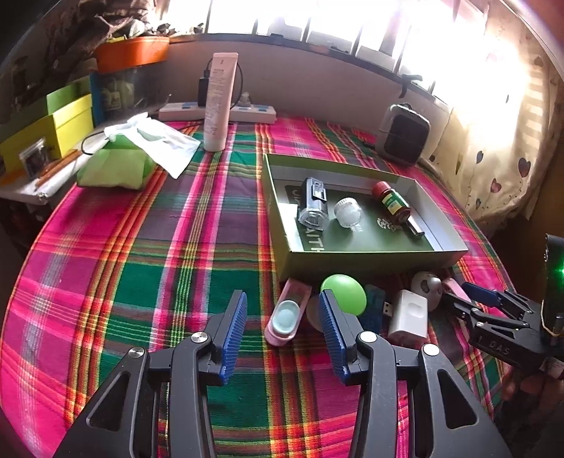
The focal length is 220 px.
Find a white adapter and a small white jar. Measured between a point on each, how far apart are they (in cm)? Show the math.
White adapter: pixel (408, 316), depth: about 14.1 cm
Small white jar: pixel (348, 212), depth: about 20.9 cm
Offset in the image plane: about 9.2 cm
Depth offset = 20.9 - 14.1 = 6.8 cm
Total distance = sqrt(offset in the image plane^2 + depth offset^2) = sqrt(9.2^2 + 6.8^2) = 11.4 cm
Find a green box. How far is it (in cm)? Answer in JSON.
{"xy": [353, 262], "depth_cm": 15.9}
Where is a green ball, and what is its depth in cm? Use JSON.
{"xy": [346, 294], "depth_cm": 13.3}
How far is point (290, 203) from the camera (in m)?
0.232
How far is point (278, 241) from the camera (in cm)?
16.4
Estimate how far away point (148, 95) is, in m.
0.429
